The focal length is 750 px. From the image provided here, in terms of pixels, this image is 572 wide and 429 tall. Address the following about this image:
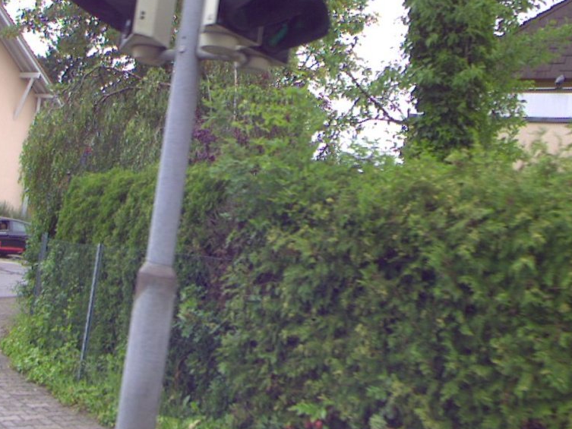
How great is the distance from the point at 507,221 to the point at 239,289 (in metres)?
1.92

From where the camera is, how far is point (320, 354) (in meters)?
4.14

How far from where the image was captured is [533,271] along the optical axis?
140 inches

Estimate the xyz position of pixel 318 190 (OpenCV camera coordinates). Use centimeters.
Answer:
(18, -13, 440)

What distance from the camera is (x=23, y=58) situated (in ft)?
138

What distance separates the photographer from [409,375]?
150 inches

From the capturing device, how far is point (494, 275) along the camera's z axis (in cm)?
372

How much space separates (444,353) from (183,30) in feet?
6.63

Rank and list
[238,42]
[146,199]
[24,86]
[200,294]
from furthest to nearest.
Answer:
[24,86] → [146,199] → [200,294] → [238,42]

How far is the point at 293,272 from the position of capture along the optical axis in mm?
4353

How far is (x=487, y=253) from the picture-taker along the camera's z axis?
12.3ft

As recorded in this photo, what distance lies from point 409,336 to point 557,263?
30.6 inches

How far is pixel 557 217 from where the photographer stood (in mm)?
3586

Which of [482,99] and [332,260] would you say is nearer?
[332,260]

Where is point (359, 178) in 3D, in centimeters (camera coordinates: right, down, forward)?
(43, -20, 452)

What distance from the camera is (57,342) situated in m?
7.18

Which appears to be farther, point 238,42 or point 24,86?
point 24,86

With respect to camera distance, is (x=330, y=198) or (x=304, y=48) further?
(x=330, y=198)

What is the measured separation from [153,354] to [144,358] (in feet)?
0.27

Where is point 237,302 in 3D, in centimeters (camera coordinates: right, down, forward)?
(-32, 54, 475)

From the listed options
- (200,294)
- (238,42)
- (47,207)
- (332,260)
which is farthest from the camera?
(47,207)

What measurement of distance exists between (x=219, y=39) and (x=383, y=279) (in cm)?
181

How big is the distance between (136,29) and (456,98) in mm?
3738
